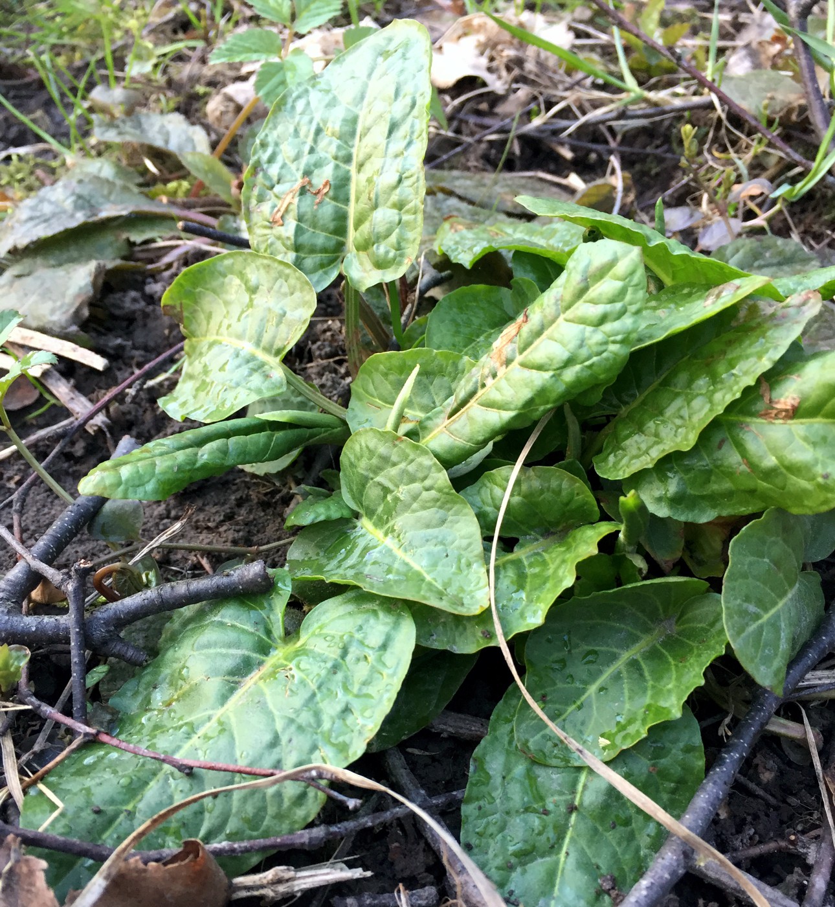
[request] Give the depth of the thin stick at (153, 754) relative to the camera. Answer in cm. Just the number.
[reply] 33.9
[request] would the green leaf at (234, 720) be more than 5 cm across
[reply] yes
